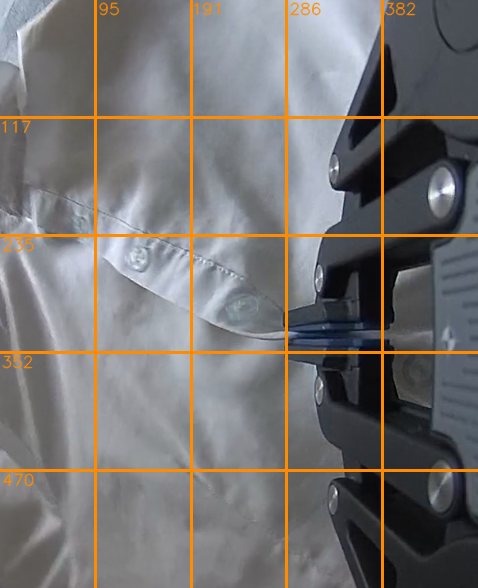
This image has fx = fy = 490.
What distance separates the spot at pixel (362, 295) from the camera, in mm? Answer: The camera is 92 millimetres from the spot at pixel (362, 295).
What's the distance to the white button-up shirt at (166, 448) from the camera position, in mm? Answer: Maybe 225 millimetres.
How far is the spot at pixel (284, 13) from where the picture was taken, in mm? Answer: 198 millimetres.
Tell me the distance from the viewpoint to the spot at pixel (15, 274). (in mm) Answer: I'd estimate 323 millimetres.
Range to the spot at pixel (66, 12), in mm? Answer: Around 257 millimetres.
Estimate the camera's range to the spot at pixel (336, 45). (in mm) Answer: About 184 millimetres from the camera.
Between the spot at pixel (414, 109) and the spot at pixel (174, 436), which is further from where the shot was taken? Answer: The spot at pixel (174, 436) is the more distant one.
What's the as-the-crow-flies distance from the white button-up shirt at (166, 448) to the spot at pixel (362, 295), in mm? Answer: About 162 millimetres.
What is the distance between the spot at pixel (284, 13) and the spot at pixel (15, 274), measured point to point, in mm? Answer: About 242 millimetres apart.
